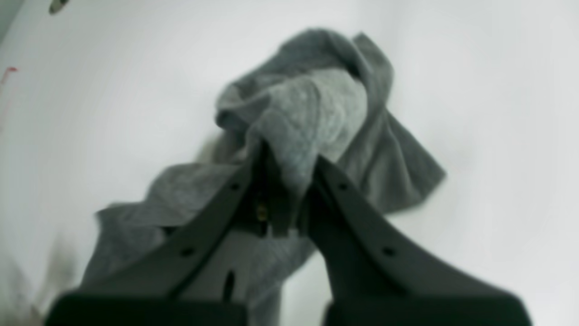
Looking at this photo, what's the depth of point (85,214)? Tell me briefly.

Depth: 32.7 cm.

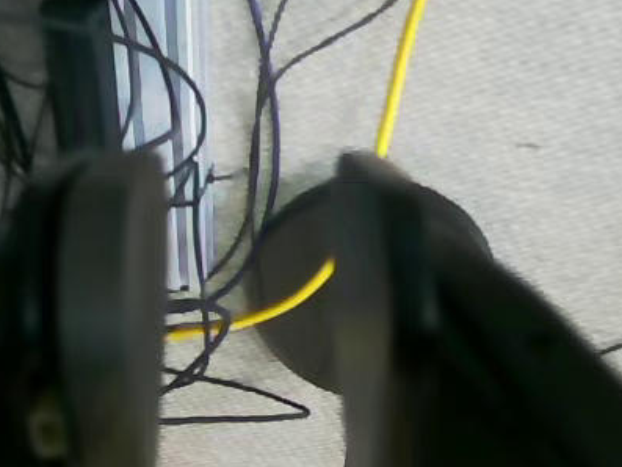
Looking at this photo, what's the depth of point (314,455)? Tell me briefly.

Depth: 85.6 cm.

